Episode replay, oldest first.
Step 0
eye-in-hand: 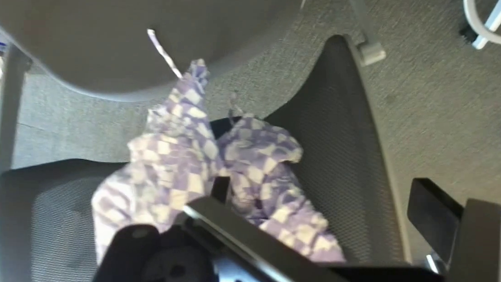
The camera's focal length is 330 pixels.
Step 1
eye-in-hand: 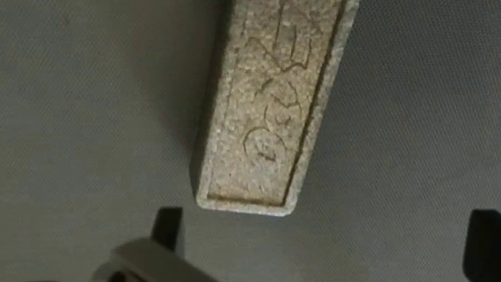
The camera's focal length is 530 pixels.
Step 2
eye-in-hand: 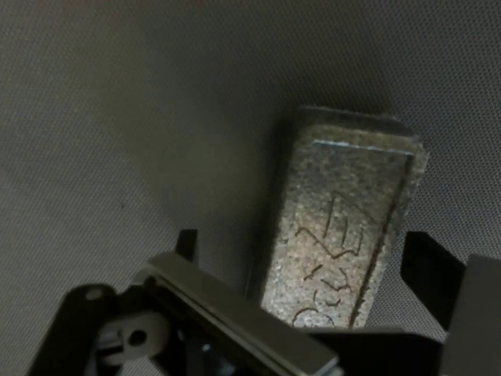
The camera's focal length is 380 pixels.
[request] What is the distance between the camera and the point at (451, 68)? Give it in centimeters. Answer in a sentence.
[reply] The distance from the camera to the point at (451, 68) is 15.7 centimetres.
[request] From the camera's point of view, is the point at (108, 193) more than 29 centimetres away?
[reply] no
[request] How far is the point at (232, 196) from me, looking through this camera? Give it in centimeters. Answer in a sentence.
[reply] The depth at the point at (232, 196) is 17.3 centimetres.
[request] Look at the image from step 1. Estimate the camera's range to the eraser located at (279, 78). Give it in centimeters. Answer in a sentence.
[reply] The z-distance from the camera to the eraser located at (279, 78) is 22.3 centimetres.
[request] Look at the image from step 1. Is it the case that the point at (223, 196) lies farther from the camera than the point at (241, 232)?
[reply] no
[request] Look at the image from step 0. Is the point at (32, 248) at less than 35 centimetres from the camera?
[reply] no
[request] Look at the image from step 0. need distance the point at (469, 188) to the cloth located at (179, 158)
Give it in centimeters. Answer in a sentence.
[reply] Between the point at (469, 188) and the cloth located at (179, 158), the distance is 192.0 centimetres.
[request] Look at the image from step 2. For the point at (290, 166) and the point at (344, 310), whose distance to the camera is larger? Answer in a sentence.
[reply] Seen from the camera, of the point at (290, 166) and the point at (344, 310) the further one is the point at (344, 310).
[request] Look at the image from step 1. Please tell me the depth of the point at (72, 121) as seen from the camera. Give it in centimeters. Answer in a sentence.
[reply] The point at (72, 121) appears at a camera distance of 24.9 centimetres.
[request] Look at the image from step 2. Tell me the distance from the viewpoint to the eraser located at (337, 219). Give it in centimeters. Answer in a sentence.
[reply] The depth at the eraser located at (337, 219) is 15.2 centimetres.
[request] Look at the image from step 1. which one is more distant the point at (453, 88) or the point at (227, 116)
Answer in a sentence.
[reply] Of the point at (453, 88) and the point at (227, 116), the one farther from the camera is the point at (453, 88).
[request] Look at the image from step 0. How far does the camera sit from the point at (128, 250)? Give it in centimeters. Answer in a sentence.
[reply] The depth of the point at (128, 250) is 9.4 centimetres.
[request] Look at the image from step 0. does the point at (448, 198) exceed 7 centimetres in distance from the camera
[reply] yes
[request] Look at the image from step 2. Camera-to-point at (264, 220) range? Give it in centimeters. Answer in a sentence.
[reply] Along the camera's viewing axis, the point at (264, 220) is 17.4 centimetres out.
